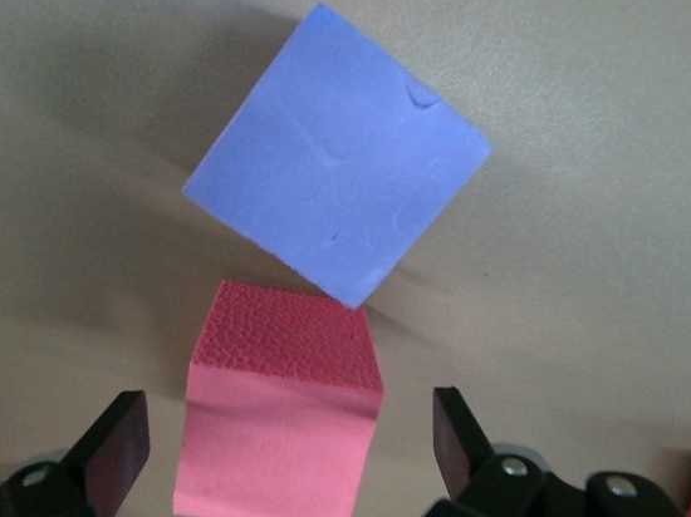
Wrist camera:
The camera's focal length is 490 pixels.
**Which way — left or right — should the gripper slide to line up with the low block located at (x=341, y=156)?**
right

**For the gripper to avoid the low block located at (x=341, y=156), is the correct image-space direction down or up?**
down

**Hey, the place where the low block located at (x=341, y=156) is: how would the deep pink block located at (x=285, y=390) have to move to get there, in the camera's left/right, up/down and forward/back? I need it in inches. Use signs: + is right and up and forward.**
[0.6, 2.6, -0.8]

